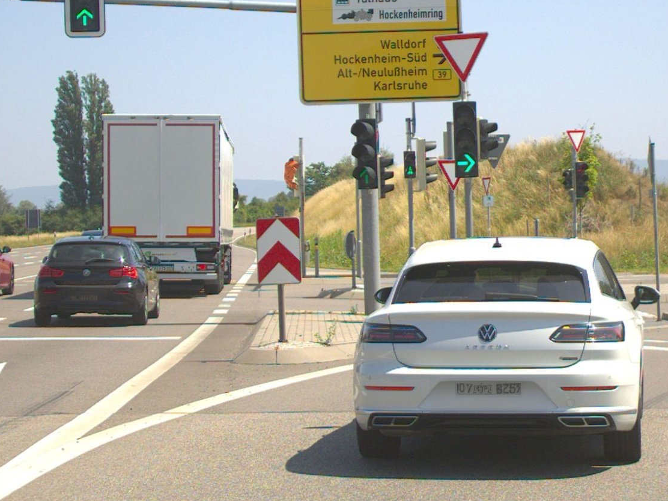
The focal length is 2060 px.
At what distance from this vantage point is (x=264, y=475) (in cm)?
1254

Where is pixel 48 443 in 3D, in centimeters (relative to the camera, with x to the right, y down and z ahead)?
(-201, 135, 1453)

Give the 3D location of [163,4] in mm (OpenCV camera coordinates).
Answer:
(-2777, -3975, 33562)

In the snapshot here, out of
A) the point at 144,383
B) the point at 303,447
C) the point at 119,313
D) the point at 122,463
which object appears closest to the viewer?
the point at 122,463

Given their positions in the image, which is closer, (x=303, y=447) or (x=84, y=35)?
(x=303, y=447)

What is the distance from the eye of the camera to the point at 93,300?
32.0 m

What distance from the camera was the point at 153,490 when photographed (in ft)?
39.1

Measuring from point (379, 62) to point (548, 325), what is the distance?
2166cm

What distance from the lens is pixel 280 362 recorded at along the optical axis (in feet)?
75.7

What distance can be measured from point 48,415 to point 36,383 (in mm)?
3418

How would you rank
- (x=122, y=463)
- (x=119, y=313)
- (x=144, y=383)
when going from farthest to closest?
(x=119, y=313) → (x=144, y=383) → (x=122, y=463)

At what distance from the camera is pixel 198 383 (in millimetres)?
20108

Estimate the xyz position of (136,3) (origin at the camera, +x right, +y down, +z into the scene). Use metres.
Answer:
(-3.21, -3.98, 33.55)

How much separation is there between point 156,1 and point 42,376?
531 inches

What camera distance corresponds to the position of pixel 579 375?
12.0 meters

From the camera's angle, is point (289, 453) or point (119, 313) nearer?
point (289, 453)

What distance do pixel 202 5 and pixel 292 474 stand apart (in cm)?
2175

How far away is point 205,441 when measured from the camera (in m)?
14.5

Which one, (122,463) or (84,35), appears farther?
(84,35)

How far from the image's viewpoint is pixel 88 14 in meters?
33.3

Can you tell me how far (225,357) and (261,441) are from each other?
9691mm

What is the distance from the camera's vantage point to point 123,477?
490 inches

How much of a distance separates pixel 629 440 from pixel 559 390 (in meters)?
0.55
